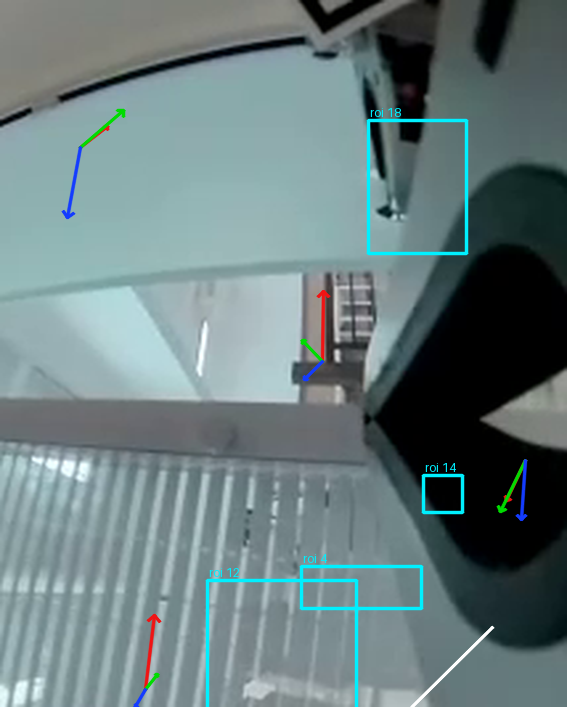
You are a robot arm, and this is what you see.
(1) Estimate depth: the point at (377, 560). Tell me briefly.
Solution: The point at (377, 560) is at a depth of 12.3 inches.
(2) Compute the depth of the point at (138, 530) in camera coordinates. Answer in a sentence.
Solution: The range from the camera to the point at (138, 530) is 13.0 inches.
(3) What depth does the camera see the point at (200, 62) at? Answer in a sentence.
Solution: The range from the camera to the point at (200, 62) is 34.6 inches.
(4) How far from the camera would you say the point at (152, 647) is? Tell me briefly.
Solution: The depth of the point at (152, 647) is 10.8 inches.
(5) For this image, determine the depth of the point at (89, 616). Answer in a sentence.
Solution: The camera's distance to the point at (89, 616) comes out to 11.3 inches.
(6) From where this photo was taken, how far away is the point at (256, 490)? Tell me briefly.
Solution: The point at (256, 490) sits 13.7 inches from the camera.
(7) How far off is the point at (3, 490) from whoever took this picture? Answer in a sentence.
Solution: Measured from the camera, the point at (3, 490) is 13.8 inches away.
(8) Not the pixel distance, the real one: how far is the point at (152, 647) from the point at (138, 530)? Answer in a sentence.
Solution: The segment joining the point at (152, 647) and the point at (138, 530) has a length of 4.3 inches.
